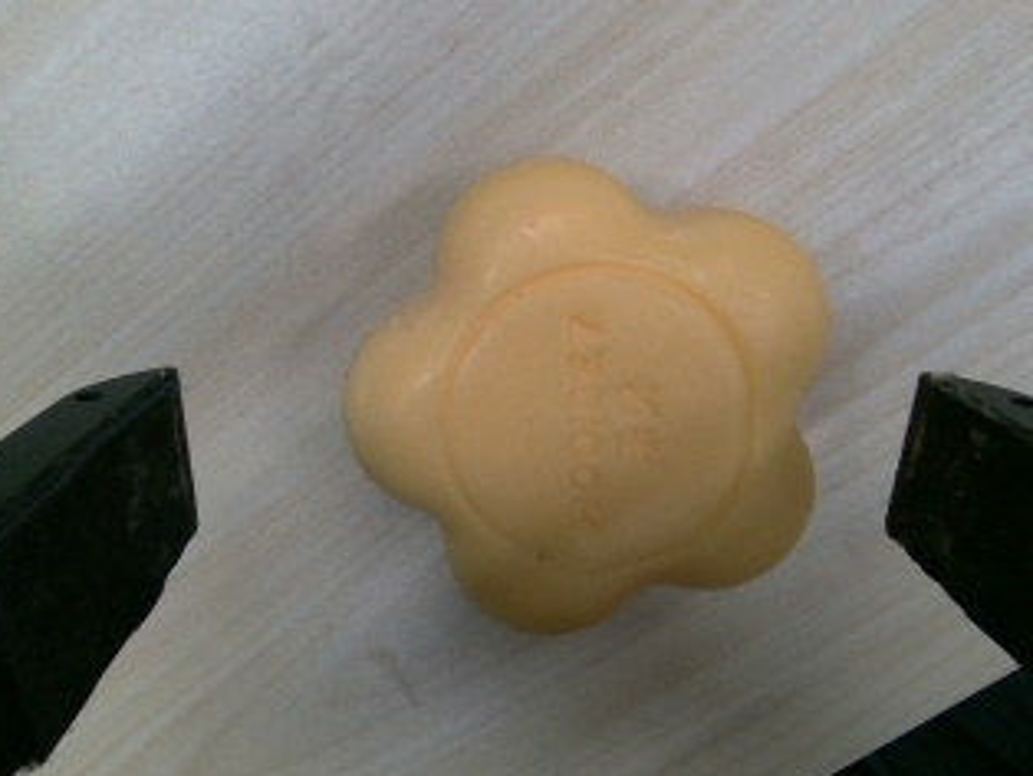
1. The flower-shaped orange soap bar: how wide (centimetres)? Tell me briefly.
Around 6.0 centimetres, I'd say.
